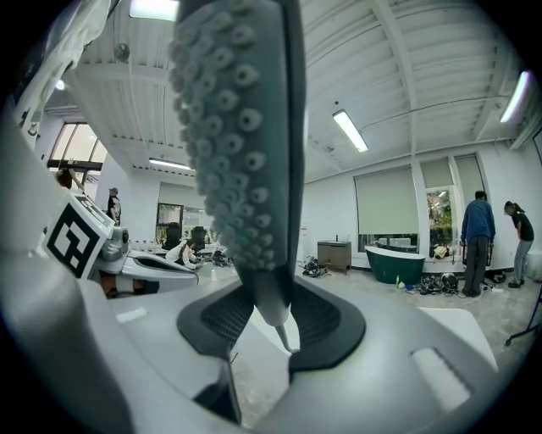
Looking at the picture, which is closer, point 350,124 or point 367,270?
point 350,124

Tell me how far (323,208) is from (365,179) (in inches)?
57.91

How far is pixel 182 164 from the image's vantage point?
2.554m

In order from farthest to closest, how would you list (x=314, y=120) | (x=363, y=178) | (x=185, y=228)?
(x=185, y=228) > (x=363, y=178) > (x=314, y=120)

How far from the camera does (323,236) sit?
3.683 m

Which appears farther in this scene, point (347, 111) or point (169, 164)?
point (169, 164)

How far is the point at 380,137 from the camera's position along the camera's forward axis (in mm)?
1875

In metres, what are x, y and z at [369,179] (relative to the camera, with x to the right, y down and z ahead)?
(2.476, -0.906, 2.823)

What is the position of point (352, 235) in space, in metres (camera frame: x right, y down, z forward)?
(2.067, 0.557, 3.053)

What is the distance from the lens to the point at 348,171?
3212 mm

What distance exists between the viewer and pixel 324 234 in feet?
11.992

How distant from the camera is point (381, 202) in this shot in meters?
2.597

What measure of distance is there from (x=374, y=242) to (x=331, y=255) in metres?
1.173

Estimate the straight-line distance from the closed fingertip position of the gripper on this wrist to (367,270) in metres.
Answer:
3.593

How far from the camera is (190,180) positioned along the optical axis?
420.7cm

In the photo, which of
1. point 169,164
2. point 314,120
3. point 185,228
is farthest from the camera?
point 185,228

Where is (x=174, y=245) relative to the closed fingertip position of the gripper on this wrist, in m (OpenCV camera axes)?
(-3.126, 0.933, 3.283)

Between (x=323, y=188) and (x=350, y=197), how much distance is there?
35.79 inches

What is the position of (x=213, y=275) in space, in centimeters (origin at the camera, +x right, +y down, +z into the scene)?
(-136.2, 137.4, 257.4)

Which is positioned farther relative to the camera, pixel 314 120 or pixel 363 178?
pixel 363 178

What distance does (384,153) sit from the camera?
2.275m

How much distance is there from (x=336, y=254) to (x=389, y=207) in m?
1.724

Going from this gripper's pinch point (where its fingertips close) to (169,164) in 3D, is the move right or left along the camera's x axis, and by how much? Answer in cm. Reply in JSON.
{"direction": "left", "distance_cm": 240.9}

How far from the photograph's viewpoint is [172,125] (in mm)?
1652

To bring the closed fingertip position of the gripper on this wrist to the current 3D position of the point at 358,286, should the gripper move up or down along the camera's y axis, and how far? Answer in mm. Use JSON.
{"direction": "down", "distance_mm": 1271}

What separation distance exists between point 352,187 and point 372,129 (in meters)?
1.674

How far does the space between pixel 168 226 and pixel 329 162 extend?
498.7cm
